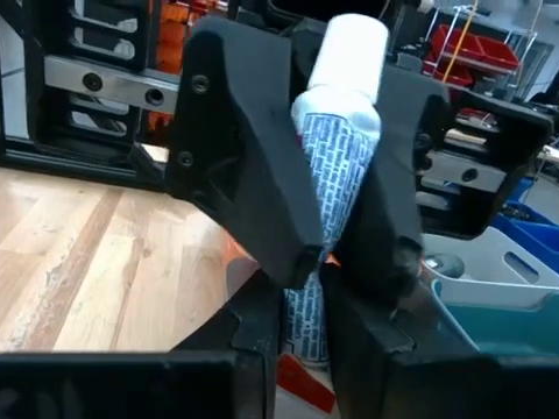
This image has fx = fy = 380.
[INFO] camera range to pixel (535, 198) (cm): 408.5
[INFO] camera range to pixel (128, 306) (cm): 34.8
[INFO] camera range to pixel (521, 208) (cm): 313.2
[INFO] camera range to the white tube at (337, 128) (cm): 9.0
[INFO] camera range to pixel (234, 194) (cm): 10.2
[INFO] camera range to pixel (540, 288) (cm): 42.7
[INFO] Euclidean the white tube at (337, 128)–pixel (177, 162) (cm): 5.9
